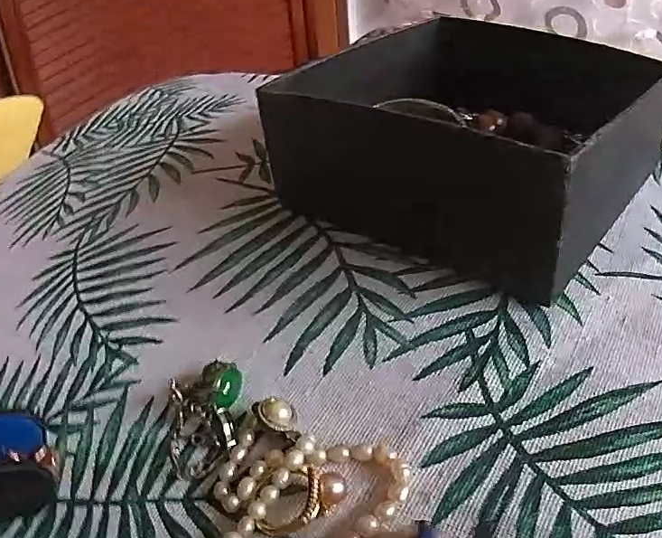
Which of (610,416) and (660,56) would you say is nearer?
(610,416)

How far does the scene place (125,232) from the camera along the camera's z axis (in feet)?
0.84

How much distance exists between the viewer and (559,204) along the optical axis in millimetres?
145

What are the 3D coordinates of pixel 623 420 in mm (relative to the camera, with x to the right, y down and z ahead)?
(80, 39, 133)

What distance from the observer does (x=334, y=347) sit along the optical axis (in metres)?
0.17

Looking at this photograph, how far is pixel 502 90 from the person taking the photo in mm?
262

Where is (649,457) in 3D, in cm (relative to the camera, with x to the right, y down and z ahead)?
(8.3, 4.7, 12.3)

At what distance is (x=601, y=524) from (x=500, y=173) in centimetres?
9.9

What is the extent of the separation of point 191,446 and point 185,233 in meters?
0.11

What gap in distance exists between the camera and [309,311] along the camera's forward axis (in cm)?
18.8

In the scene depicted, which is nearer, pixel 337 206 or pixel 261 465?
pixel 261 465

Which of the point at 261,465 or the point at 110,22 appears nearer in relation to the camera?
the point at 261,465

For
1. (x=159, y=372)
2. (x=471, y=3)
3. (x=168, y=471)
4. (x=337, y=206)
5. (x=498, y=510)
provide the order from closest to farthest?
1. (x=498, y=510)
2. (x=168, y=471)
3. (x=159, y=372)
4. (x=337, y=206)
5. (x=471, y=3)

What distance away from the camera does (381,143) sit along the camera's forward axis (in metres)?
0.18

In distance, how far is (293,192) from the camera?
23.1cm

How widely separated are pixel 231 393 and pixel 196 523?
1.54 inches

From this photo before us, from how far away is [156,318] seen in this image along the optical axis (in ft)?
0.66

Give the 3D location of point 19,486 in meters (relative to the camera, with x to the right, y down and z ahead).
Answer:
(-0.082, 0.048, 0.118)

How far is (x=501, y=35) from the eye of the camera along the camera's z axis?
0.829 feet

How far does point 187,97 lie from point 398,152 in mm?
281

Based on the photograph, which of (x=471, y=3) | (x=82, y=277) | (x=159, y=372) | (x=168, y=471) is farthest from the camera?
(x=471, y=3)

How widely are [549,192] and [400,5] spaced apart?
2245 mm

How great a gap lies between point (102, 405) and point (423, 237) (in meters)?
0.12
